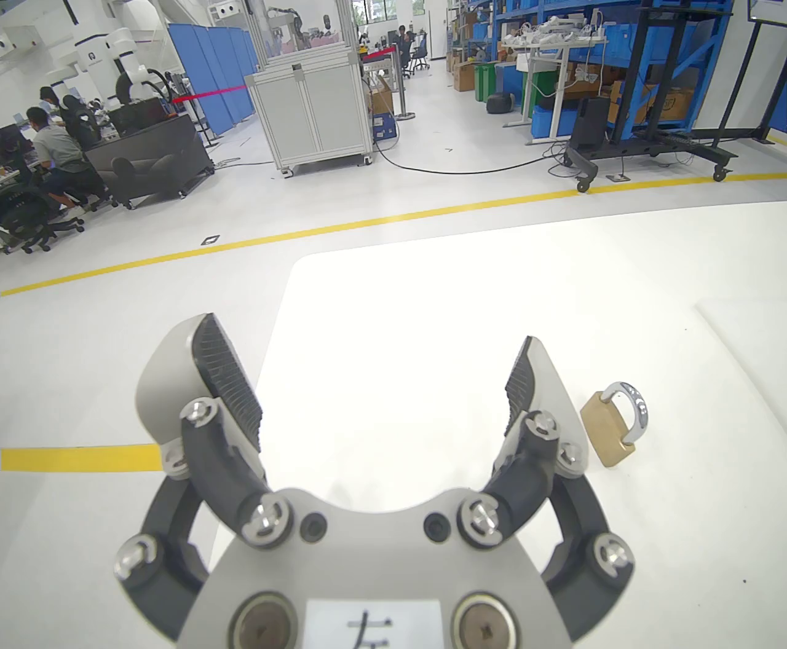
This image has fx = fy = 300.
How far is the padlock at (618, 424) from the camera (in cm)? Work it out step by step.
True size ≈ 4.3 cm
Edges: (600, 391), (633, 451)
Size in the image = sqrt((633 - 600)^2 + (451 - 391)^2) = 68 px
Distance = focal length * true size / size in the image = 300 * 4.3 / 68 = 19.0 cm
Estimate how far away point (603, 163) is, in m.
2.07
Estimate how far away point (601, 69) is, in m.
2.02
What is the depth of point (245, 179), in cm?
315.2
